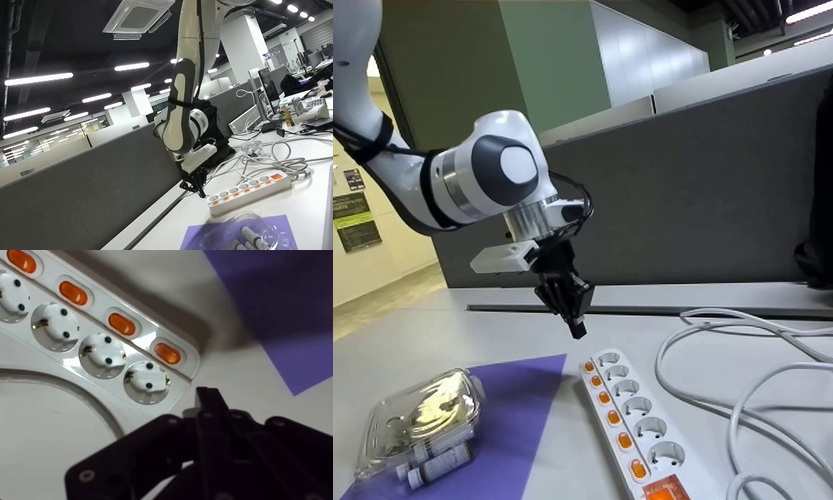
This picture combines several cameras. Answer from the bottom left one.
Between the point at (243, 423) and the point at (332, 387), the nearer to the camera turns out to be the point at (243, 423).
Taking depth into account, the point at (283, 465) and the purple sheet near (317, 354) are 18 cm apart.
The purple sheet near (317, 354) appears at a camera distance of 23 cm.
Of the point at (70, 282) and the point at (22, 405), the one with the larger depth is the point at (22, 405).
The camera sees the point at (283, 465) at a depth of 9 cm.
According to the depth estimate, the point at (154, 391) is 23 cm from the camera.
